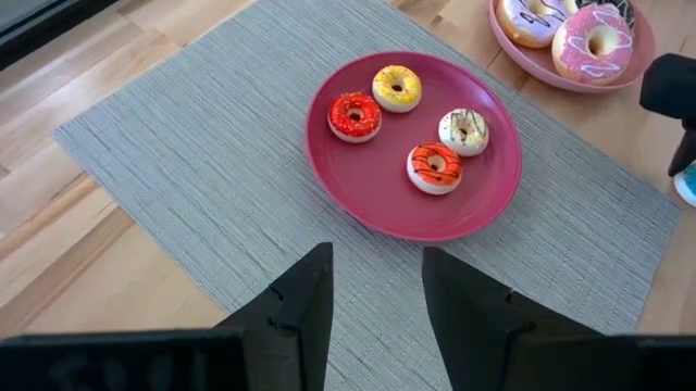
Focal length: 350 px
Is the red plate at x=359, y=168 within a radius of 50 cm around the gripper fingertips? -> Yes
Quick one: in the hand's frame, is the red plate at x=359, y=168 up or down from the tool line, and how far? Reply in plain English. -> The gripper should go 2.9 cm down.
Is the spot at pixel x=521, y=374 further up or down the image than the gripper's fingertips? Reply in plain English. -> In the image, the spot at pixel x=521, y=374 appears further down.
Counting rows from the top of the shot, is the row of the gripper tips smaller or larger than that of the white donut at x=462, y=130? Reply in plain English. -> The row number is larger for the gripper tips.
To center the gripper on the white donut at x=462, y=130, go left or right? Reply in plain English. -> Going by the photo, right.
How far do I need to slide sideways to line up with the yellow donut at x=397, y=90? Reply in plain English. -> Looks like 3.6 cm to the right.
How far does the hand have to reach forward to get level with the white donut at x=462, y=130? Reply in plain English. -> Looks like 25.3 cm.
